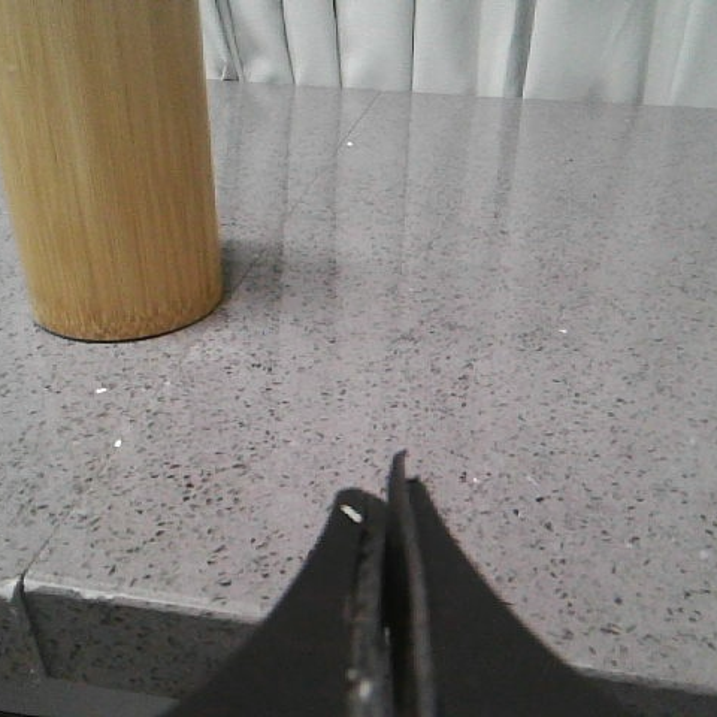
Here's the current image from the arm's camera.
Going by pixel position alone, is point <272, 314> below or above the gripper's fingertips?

above

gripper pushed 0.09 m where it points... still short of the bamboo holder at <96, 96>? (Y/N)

Y

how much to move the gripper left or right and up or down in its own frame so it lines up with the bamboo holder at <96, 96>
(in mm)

96 mm left and 60 mm up

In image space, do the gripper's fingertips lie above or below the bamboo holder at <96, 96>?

below

